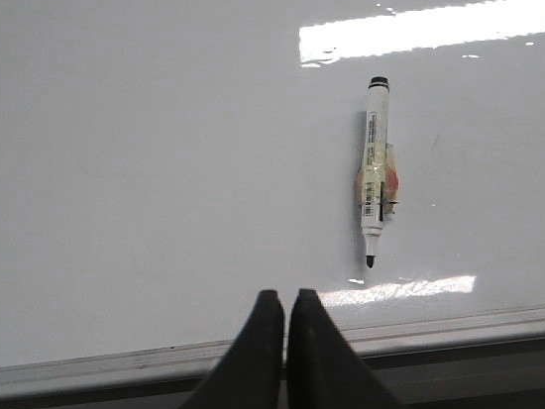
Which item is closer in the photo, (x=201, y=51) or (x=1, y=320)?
(x=1, y=320)

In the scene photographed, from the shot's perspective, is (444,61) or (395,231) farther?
(444,61)

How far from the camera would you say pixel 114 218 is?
36.2 cm

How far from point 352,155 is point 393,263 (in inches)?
3.36

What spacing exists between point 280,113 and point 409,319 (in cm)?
17.8

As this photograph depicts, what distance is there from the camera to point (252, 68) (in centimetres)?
39.2

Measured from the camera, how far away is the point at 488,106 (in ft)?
1.197

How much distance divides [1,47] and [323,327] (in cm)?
42.3

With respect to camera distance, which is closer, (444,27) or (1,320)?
(1,320)

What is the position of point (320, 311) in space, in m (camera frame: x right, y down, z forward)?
(0.010, 0.022, 0.100)

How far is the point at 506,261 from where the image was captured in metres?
0.334

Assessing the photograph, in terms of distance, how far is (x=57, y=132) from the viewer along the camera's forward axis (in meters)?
0.386

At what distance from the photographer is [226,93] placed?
1.270 ft

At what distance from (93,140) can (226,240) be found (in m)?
0.133

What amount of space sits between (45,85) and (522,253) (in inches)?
15.09

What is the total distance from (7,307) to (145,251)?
10.0cm

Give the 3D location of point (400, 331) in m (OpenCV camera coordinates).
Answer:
(0.087, 0.086, 0.334)

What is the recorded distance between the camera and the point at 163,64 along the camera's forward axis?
1.309 feet

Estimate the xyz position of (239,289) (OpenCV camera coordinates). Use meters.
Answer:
(-0.023, 0.059, 0.343)

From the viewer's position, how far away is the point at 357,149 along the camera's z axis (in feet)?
1.201

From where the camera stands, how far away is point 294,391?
98 millimetres
